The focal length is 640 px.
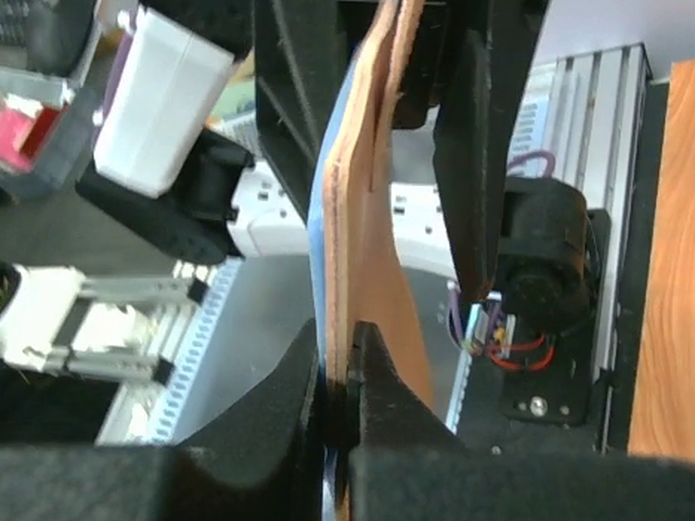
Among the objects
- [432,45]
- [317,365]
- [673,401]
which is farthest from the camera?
[673,401]

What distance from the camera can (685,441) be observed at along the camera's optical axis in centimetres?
44.2

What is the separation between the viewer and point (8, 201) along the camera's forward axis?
3594 mm

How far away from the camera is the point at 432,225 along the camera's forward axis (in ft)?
1.48

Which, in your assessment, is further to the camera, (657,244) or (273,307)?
(273,307)

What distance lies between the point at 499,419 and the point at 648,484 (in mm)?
517

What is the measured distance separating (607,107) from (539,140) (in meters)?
0.07

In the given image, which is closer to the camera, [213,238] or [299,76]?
[299,76]

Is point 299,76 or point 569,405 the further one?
point 569,405

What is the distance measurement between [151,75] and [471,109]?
0.24 metres

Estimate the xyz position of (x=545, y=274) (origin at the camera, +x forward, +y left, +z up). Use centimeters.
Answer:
(42.9, -13.5, -1.0)

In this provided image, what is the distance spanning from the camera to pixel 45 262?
2.94 m

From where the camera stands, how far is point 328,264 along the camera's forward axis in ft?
0.36

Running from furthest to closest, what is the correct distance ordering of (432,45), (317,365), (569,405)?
(569,405) → (432,45) → (317,365)

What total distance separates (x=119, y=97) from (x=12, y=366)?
781 mm

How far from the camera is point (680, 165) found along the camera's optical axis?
554 mm

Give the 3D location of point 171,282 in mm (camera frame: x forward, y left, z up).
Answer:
(839, 226, -28)

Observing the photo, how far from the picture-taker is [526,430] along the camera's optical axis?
0.51 metres

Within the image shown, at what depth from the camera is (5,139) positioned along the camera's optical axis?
3206 millimetres

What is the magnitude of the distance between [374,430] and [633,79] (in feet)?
2.14

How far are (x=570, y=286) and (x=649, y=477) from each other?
1.431 feet

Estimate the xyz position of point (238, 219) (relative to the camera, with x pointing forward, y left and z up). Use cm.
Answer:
(47.7, 8.0, 3.0)

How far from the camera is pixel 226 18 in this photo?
0.30 metres
